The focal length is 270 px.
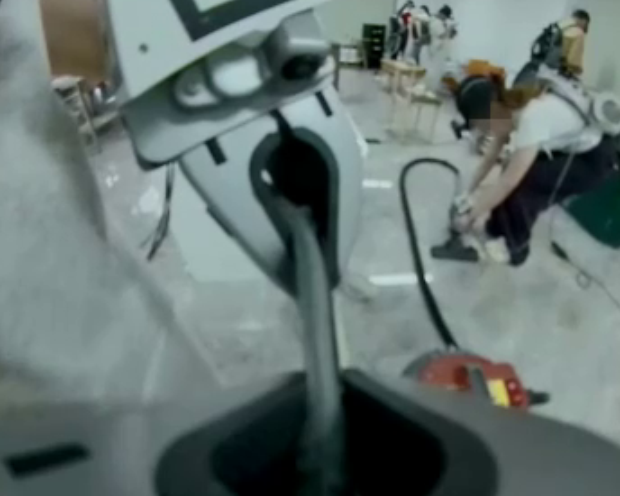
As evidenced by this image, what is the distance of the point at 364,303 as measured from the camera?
1123 mm

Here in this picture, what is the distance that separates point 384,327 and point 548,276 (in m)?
1.016

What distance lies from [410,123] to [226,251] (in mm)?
2617

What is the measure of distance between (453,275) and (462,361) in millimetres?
805

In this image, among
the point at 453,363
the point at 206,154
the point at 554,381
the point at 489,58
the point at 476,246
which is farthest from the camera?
the point at 489,58

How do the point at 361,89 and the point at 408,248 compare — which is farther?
the point at 361,89

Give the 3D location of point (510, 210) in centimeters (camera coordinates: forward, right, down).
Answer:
(113.7, 99.3, -18.3)

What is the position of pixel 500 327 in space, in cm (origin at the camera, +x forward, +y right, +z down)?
(99.2, 81.2, 35.1)

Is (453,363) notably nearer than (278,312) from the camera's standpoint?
Yes

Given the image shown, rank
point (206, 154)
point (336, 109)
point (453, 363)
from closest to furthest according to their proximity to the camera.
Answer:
point (206, 154) → point (336, 109) → point (453, 363)

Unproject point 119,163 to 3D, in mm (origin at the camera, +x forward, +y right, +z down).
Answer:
(2189, -1766, -762)

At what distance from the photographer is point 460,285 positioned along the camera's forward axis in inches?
45.86

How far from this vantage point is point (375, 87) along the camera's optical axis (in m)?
4.103

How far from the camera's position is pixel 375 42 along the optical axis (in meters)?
5.311

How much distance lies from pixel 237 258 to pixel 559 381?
1.451 m

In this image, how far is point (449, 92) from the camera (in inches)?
161.20

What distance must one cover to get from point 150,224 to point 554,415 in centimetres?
215.9

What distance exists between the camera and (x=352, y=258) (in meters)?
1.311

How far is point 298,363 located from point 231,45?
97.6cm

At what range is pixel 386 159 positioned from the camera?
208.0 centimetres

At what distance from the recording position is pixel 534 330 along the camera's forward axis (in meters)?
0.961

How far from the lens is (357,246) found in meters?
1.371

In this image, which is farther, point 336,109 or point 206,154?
point 336,109
